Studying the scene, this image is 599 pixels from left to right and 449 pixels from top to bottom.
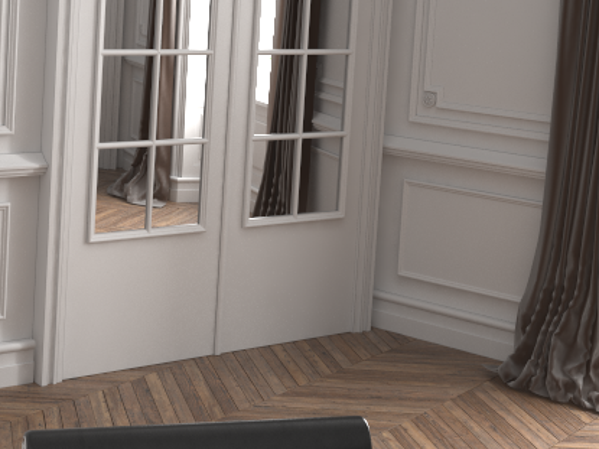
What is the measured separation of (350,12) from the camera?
5.12m

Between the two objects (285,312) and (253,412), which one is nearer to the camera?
(253,412)

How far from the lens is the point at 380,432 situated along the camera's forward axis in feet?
14.4

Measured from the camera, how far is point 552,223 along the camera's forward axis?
4943 mm

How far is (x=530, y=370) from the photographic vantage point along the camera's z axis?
4.89 meters

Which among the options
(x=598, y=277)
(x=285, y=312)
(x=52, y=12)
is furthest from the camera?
(x=285, y=312)

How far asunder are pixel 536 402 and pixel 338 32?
157cm

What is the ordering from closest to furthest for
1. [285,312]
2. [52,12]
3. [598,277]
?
1. [52,12]
2. [598,277]
3. [285,312]

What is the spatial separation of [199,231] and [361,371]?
806 millimetres

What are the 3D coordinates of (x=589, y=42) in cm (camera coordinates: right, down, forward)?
(106, -67, 479)

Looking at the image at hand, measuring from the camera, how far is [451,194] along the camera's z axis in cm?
530

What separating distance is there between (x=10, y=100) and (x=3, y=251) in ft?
1.73

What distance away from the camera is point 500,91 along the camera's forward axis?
5.12m

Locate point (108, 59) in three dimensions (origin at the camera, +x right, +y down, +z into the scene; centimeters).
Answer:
(-67, -58, 443)

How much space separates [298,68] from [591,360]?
1.52 m

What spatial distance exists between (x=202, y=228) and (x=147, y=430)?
3.16 metres

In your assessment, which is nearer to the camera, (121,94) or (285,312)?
(121,94)

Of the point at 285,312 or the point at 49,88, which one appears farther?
the point at 285,312

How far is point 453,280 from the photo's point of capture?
17.6 feet

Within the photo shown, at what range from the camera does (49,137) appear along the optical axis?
4336mm

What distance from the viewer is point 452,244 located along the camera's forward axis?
5.33 metres

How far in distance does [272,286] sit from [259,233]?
0.24m

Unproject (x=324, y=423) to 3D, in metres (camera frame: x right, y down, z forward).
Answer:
(0.03, 0.27, 1.79)
